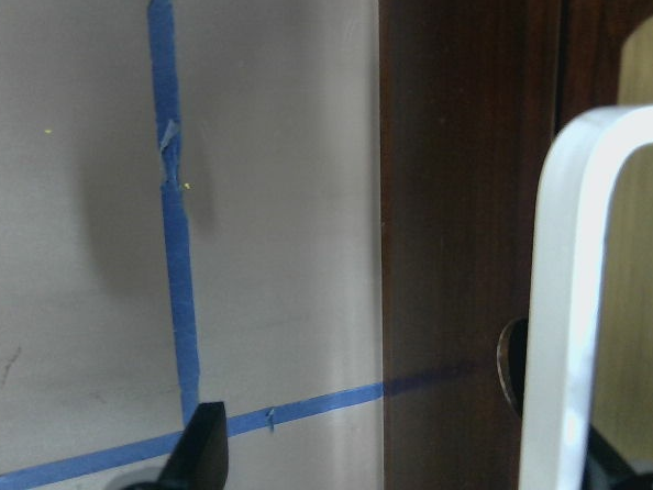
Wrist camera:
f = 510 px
**Question:** Left/right offset of the white handle at x=566, y=292 with respect to the end effector? In cm, please.
**Answer:** right: 3.6 centimetres

